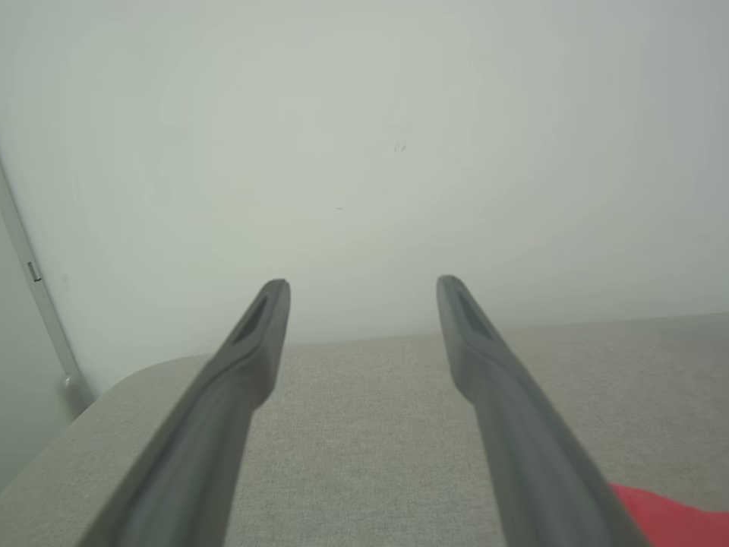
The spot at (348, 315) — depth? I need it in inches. The depth is 27.8 in.
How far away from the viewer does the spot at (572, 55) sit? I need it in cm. About 54.3 cm.
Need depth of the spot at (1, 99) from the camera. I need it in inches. 22.8 in or so.
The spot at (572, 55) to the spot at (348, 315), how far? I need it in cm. That's roughly 56.8 cm.
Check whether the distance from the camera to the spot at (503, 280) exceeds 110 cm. nope
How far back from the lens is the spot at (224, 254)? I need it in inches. 26.4 in or so.
